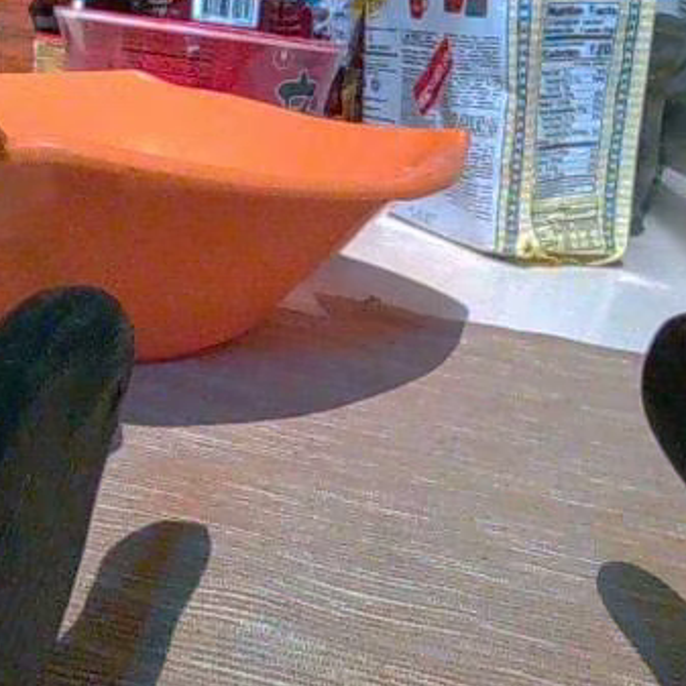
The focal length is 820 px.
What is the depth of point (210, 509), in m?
0.145
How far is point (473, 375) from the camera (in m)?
0.223
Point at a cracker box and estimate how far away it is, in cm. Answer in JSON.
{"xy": [542, 31], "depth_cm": 33.1}
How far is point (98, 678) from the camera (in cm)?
10.5
